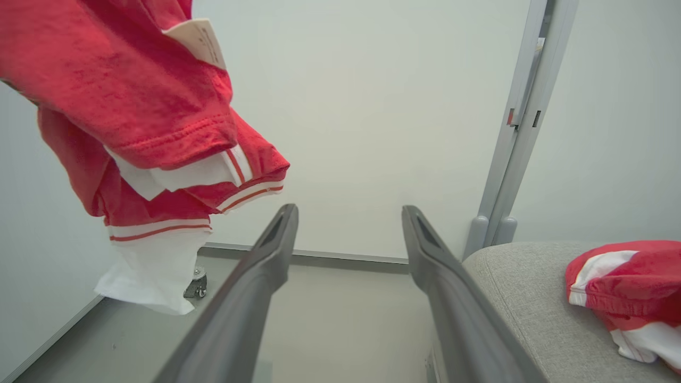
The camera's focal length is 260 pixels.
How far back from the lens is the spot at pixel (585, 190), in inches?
Estimated at 21.8 inches.

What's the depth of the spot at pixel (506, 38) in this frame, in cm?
Somewhere near 46.4 centimeters.

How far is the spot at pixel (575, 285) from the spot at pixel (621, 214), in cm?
About 50.9 centimeters.

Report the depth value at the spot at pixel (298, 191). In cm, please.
Approximately 65.3 centimeters.

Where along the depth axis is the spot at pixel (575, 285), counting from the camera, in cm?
Around 25.0 centimeters.

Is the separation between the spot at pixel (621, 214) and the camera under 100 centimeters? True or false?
True

